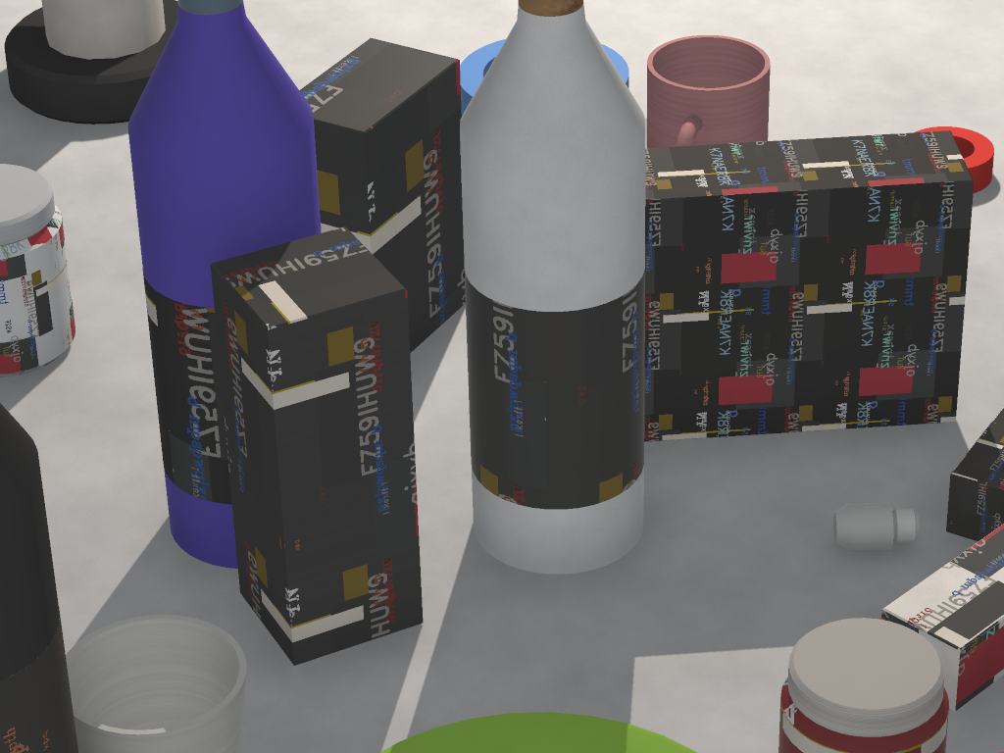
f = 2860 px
Which one is more distant from the lens: the point at column 366, row 571 or the jar @ column 864, row 691? Tell me briefly. -> I'd go with the point at column 366, row 571.
How far would I have to move to get from the point at column 541, row 64 to the box @ column 320, row 441 in a straight line? Give it in cm. Tell me briefly. -> About 20 cm, straight-line.
Camera distance of the box @ column 320, row 441? Give it in cm. Tell me briefly. -> I'd estimate 132 cm.
Report the depth value at the bottle @ column 555, row 297. Give it in cm. Tell me briefly. -> It's about 135 cm away.
